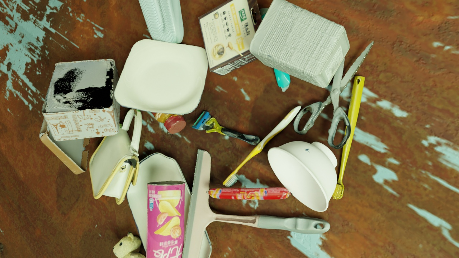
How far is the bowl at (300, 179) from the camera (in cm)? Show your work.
Edges: (316, 141), (316, 211)
True size across the view: about 10.5 cm
Size in the image = 211 - 141 = 70 px
Focal length: about 330 px
Distance from the camera = focal length * true size / size in the image = 330 * 10.5 / 70 = 49.5 cm
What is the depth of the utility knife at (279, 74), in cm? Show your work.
Edges: (265, 8), (285, 90)
True size across the view: about 14.7 cm
Size in the image = sqrt((285 - 265)^2 + (90 - 8)^2) = 84 px
Distance from the camera = focal length * true size / size in the image = 330 * 14.7 / 84 = 57.8 cm
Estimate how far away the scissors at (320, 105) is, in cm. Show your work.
Edges: (373, 41), (330, 146)
True size across the view: about 17.4 cm
Size in the image = sqrt((373 - 330)^2 + (146 - 41)^2) = 113 px
Distance from the camera = focal length * true size / size in the image = 330 * 17.4 / 113 = 50.8 cm
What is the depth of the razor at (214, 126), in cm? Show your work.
Edges: (195, 121), (260, 140)
True size across the view: about 12.5 cm
Size in the image = sqrt((260 - 195)^2 + (140 - 121)^2) = 68 px
Distance from the camera = focal length * true size / size in the image = 330 * 12.5 / 68 = 60.7 cm
